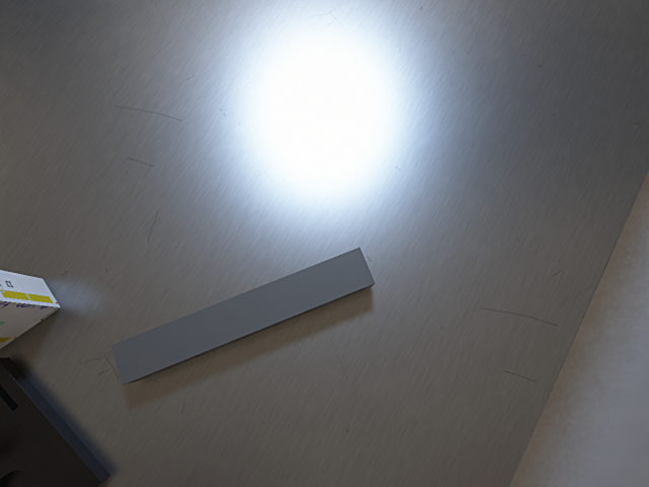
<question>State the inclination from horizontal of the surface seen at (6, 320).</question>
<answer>90°</answer>
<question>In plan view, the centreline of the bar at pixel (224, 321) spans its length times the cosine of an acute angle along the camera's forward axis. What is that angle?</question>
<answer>68°</answer>
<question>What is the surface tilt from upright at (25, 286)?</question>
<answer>0°</answer>
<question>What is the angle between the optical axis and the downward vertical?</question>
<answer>12°</answer>
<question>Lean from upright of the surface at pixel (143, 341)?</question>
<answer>90°</answer>
